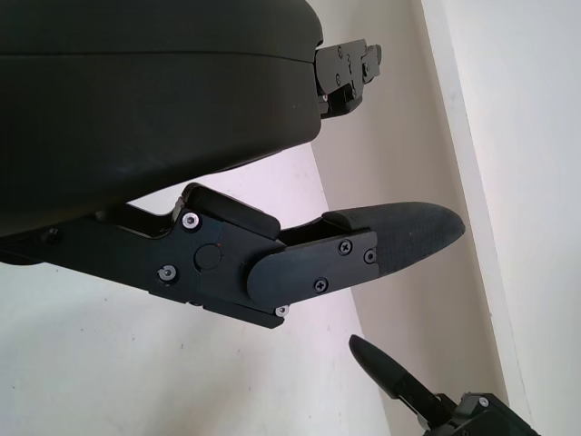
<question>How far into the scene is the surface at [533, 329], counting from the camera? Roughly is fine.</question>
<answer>Roughly 47 cm.</answer>
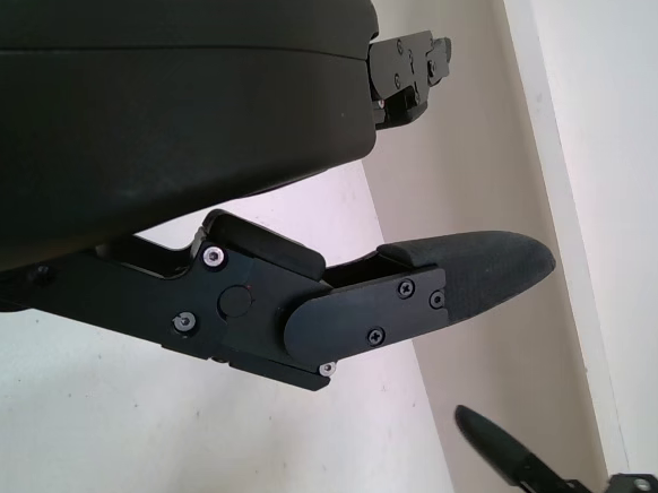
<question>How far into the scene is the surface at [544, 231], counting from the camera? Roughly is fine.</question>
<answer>Roughly 43 cm.</answer>
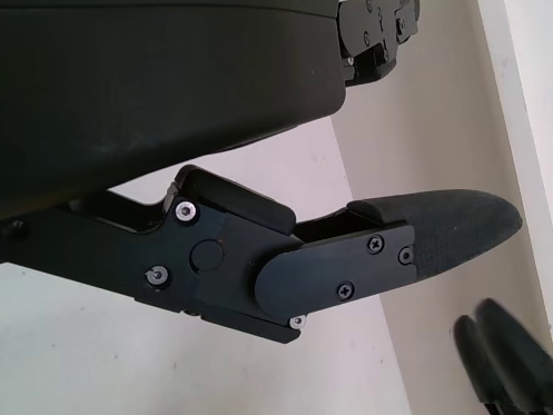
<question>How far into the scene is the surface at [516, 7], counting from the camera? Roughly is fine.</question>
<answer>Roughly 41 cm.</answer>
